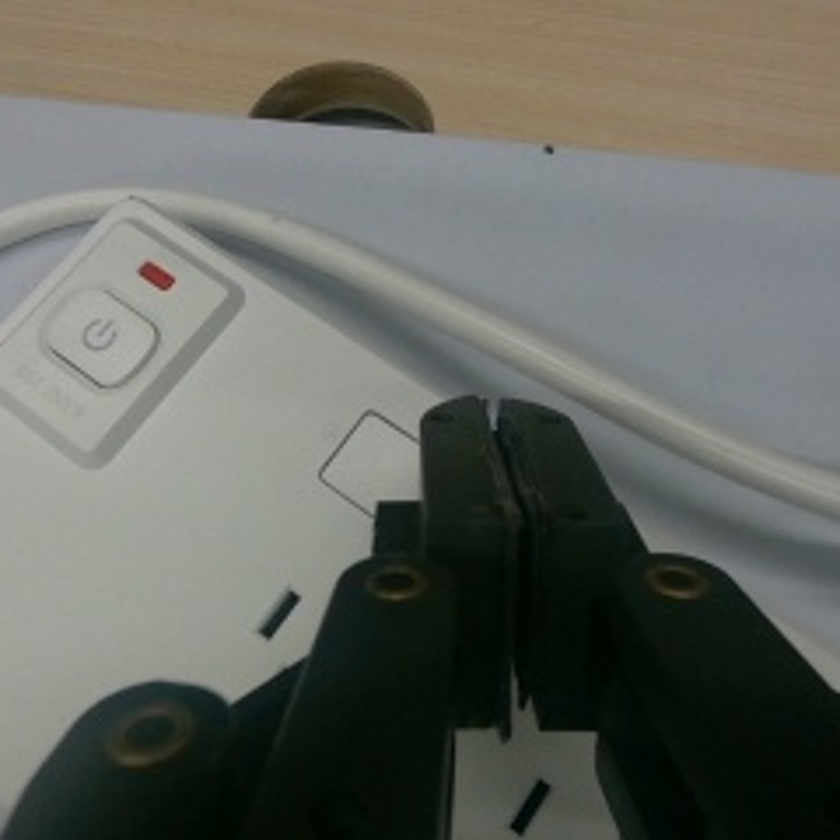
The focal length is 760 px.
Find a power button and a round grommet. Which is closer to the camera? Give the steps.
Power button: pixel (96, 337), depth ~ 12.5 cm
Round grommet: pixel (341, 96), depth ~ 20.3 cm
Comparison: 12.5 < 20.3
Closer to the camera: power button
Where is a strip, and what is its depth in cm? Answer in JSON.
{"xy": [85, 561], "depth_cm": 11.5}
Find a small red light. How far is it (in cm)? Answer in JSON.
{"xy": [155, 274], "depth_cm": 12.9}
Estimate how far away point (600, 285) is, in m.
0.155
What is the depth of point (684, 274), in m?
0.155
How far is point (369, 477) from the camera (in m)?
0.117
